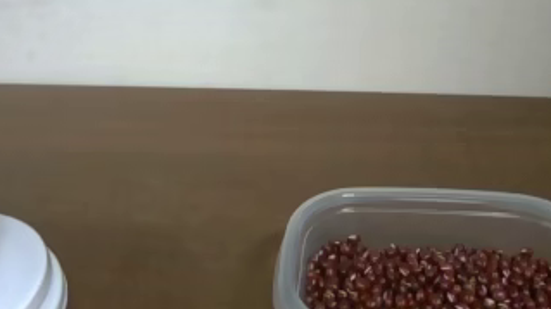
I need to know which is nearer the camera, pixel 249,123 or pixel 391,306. pixel 391,306
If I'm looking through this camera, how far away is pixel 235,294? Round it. 35 cm
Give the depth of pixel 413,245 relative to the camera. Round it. 31 cm
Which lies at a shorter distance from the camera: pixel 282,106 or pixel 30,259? pixel 30,259
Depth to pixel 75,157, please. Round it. 51 cm
